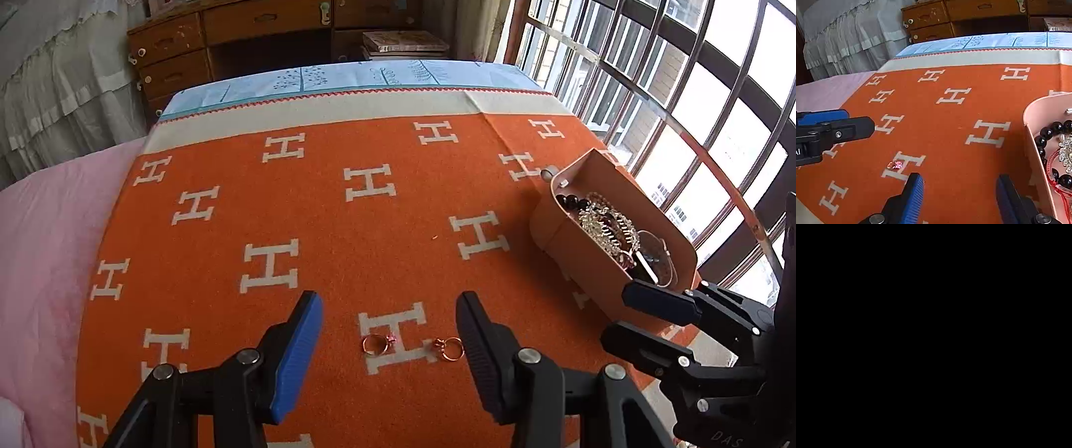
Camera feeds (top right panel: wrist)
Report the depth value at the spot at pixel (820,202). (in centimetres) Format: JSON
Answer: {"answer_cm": 25.8}
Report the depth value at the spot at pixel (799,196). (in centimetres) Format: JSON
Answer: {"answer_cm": 28.2}
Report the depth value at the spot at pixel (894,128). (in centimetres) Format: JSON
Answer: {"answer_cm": 33.1}
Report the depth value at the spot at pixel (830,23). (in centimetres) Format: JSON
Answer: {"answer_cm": 190.0}
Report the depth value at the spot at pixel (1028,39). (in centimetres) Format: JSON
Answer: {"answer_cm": 44.8}
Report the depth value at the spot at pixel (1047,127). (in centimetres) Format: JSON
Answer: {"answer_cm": 21.7}
